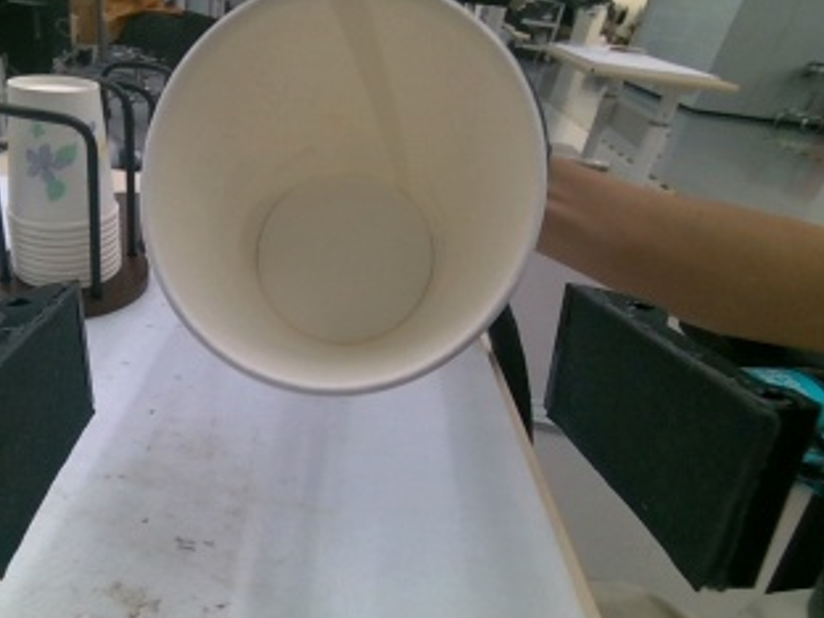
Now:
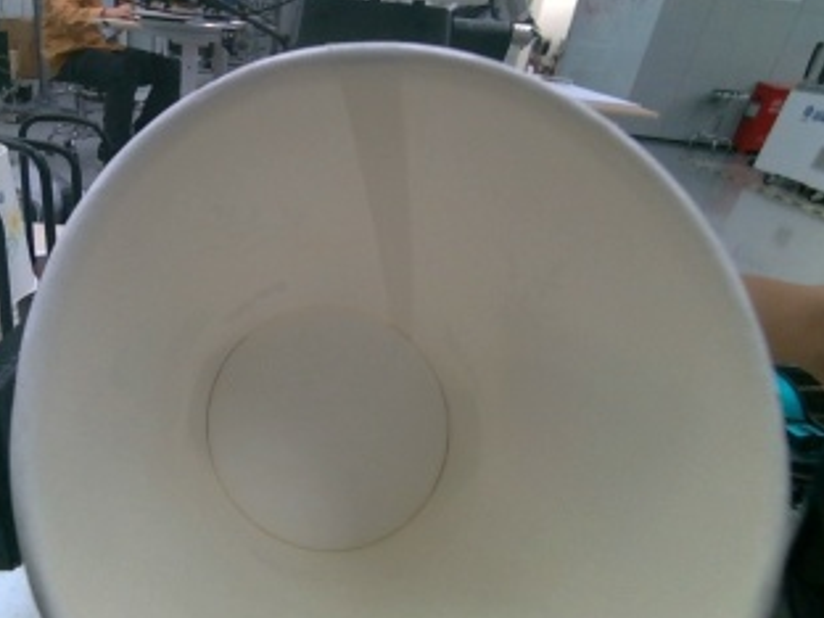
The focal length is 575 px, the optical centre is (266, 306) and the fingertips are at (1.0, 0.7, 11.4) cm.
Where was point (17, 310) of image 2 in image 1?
[104, 225]
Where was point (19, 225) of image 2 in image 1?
[106, 153]
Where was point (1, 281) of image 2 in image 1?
[92, 198]
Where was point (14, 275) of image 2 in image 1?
[102, 194]
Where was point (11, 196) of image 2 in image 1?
[101, 127]
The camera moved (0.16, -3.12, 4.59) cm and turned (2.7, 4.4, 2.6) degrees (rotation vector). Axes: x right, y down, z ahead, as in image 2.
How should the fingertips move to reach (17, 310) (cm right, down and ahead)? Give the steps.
In image 1: (104, 225)
Lens distortion: small
Without the rotation = (104, 225) rotated by (-2.7, -4.4, -2.6) degrees = (53, 259)
Parallax in y = 259 - 310 = -51 px
Pixels from centre = 259 - 306 = -47 px
Depth = (focal length * move down - pixels from centre * move ahead) / parallax = (575 * (-3.12) - (-47) * 4.59) / (-51) = (-1794 - (-215.73)) / (-51) = -1578.27 / (-51) = 30.9 cm
Right of the camera = (x - centre x) * depth / focal length = (17 - 266) * 30.9 / 575 = -13.4 cm
Down from the camera = (y - centre y) * depth / focal length = (310 - 306) * 30.9 / 575 = 0.2 cm
From the fingertips = (right, down, depth) - fingertips = (-13.4, 0.2, 30.9) - (1.0, 0.7, 11.4) = (-14.4, -0.5, 19.5) cm
Is that point where the fingertips would close? no
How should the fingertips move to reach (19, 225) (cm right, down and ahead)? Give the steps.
In image 1: (106, 153)
Lens distortion: small
Without the rotation = (106, 153) rotated by (-2.7, -4.4, -2.6) degrees = (53, 187)
Parallax in y = 187 - 225 = -38 px
Pixels from centre = 187 - 306 = -119 px
Depth = (focal length * move down - pixels from centre * move ahead) / parallax = (575 * (-3.12) - (-119) * 4.59) / (-38) = (-1794 - (-546.21)) / (-38) = -1247.79 / (-38) = 32.8 cm
Right of the camera = (x - centre x) * depth / focal length = (19 - 266) * 32.8 / 575 = -14.1 cm
Down from the camera = (y - centre y) * depth / focal length = (225 - 306) * 32.8 / 575 = -4.6 cm
From the fingertips = (right, down, depth) - fingertips = (-14.1, -4.6, 32.8) - (1.0, 0.7, 11.4) = (-15.1, -5.3, 21.4) cm
Is that point where the fingertips would close? no
